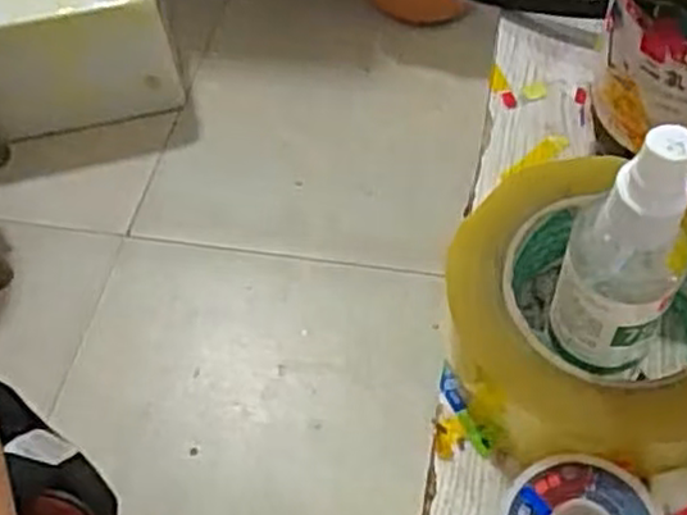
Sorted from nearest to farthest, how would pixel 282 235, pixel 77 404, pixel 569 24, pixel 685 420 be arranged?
pixel 685 420, pixel 569 24, pixel 77 404, pixel 282 235

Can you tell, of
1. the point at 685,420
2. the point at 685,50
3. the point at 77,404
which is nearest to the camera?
the point at 685,420

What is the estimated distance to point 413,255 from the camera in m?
1.269

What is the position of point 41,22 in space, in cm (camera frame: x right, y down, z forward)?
(-42.4, -33.3, 129.2)

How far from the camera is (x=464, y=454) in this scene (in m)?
0.342

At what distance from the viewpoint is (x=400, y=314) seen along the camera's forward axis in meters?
1.241

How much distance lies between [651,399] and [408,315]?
0.939 meters

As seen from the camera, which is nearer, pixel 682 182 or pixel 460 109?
pixel 682 182

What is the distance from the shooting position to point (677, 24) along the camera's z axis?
0.319 meters

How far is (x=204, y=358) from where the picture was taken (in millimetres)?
1213

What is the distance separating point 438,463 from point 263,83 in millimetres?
1228

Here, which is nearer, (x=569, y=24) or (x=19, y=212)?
(x=569, y=24)

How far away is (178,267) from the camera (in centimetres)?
129.9

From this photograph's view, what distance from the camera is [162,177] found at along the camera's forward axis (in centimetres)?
139.9

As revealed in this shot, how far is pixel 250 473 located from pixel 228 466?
0.028 m

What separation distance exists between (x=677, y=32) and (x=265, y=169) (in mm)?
1087

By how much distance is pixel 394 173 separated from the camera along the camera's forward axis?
136.1 centimetres

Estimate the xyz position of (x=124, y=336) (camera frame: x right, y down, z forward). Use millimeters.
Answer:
(-287, 102, 1234)

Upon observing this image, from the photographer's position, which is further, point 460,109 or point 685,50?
point 460,109

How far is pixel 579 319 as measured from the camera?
0.295m

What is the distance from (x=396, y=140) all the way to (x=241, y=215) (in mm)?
276

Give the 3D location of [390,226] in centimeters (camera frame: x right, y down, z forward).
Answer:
(6.8, -4.6, 129.6)

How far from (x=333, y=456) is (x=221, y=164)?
49.5cm
